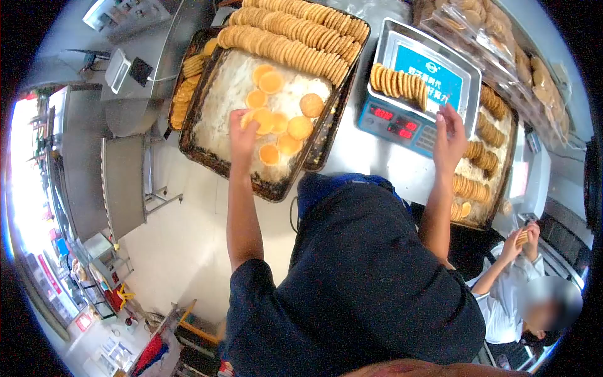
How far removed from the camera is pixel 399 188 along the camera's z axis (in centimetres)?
63.6

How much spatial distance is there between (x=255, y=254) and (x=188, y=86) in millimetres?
572

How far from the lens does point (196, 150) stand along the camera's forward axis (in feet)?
1.854

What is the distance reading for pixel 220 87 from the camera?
51.5 centimetres

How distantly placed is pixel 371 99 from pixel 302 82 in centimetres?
19.9

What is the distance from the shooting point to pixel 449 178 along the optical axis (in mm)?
333

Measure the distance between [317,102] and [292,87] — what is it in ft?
0.285

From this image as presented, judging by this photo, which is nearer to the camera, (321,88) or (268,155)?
(321,88)

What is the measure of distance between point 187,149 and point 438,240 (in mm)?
776

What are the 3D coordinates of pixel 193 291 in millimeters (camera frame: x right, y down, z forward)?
(-1582, 1526, 2155)

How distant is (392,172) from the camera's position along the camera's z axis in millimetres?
624

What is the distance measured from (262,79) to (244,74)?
0.235 feet

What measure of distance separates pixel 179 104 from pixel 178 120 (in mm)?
56

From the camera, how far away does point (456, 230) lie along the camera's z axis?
0.583 metres

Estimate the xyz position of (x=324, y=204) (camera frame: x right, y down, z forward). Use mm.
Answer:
(50, 46, 459)

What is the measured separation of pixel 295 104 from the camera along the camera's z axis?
51.2cm

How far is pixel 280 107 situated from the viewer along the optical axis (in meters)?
0.518

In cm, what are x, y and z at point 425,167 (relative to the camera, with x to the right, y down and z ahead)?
(44.9, -6.7, 61.3)

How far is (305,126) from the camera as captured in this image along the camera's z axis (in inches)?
20.41

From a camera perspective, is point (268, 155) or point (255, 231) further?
point (268, 155)
